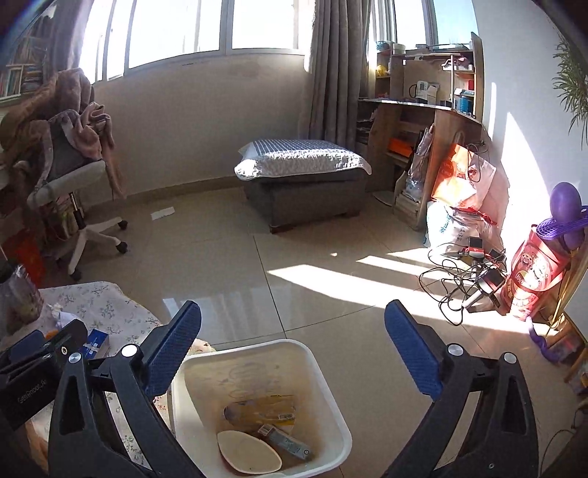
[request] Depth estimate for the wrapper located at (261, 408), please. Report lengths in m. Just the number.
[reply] 0.376
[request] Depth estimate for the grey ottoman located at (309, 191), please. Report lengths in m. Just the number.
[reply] 1.062
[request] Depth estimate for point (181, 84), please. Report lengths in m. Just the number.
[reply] 1.184
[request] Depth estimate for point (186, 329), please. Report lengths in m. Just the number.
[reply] 0.089
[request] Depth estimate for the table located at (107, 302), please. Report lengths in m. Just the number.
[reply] 0.379
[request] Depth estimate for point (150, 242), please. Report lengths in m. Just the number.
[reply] 1.044
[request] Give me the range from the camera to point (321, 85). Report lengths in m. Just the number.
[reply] 1.280
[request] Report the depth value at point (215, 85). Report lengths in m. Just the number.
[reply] 1.276
